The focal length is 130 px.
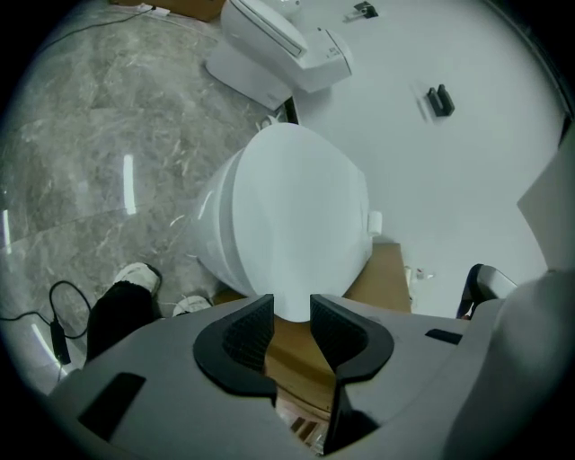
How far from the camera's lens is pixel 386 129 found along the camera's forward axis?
611 mm

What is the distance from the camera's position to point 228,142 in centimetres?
57.9

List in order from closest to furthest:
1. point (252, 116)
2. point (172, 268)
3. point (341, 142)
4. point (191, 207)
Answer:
point (172, 268) < point (191, 207) < point (252, 116) < point (341, 142)

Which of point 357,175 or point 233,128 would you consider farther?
point 233,128

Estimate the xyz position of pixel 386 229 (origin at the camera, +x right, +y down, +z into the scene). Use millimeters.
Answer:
(598, -1, 751)

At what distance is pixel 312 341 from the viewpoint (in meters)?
0.26

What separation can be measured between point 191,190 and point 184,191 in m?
0.03

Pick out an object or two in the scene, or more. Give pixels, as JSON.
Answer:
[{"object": "white wall", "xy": [431, 179]}]

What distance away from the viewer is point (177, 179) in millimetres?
409

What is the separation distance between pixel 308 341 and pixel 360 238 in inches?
14.16

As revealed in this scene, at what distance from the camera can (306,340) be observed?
0.26 m

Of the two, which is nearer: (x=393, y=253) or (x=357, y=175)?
(x=357, y=175)

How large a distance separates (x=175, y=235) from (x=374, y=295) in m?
0.69

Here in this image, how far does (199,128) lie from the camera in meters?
0.46

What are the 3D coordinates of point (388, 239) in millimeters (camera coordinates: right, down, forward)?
(616, 62, 755)

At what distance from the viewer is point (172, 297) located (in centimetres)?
36.5

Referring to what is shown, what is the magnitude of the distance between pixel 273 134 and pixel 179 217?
1.568 feet

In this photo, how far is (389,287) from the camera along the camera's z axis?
0.36 metres
